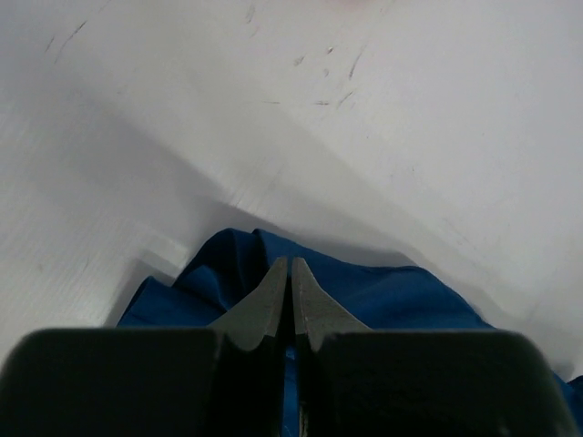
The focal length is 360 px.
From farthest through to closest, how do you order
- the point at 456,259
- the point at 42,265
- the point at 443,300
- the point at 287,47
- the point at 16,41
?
the point at 456,259 > the point at 443,300 > the point at 287,47 > the point at 42,265 > the point at 16,41

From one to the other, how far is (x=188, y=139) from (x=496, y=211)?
0.876 feet

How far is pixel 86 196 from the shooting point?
0.175 metres

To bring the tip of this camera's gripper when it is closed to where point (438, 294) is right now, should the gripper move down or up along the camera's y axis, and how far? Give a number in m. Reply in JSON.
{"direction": "down", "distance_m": 0.037}

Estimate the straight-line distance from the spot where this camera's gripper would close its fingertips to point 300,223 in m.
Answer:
0.083

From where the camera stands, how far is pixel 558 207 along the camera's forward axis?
35.4 centimetres

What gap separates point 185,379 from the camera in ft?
0.102

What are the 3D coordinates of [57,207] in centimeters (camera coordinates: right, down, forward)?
(-11.4, -0.8, 17.1)

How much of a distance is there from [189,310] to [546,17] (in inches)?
13.87

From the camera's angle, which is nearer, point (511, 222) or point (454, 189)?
point (454, 189)

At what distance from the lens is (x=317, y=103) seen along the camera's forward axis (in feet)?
0.714

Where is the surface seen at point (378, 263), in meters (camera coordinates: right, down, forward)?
(0.063, 0.029, 0.267)

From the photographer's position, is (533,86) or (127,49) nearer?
(127,49)

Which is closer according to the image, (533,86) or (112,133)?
(112,133)

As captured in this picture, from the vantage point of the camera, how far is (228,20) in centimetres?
18.6

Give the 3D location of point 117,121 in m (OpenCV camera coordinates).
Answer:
(-0.087, -0.050, 0.174)

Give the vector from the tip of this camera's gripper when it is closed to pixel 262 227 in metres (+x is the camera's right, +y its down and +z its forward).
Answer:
(-0.017, -0.015, 0.070)

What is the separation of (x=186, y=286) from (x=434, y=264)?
200mm

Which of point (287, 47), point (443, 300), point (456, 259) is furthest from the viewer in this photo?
point (456, 259)

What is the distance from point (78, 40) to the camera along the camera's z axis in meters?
0.161

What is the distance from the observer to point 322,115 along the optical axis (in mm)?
221

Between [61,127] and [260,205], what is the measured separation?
10.8 cm

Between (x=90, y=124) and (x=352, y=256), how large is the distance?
0.177 meters

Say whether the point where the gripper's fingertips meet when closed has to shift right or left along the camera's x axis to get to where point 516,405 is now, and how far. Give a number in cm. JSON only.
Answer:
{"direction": "right", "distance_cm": 2.0}

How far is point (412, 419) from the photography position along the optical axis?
0.029 meters

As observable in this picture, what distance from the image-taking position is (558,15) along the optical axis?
29.4cm
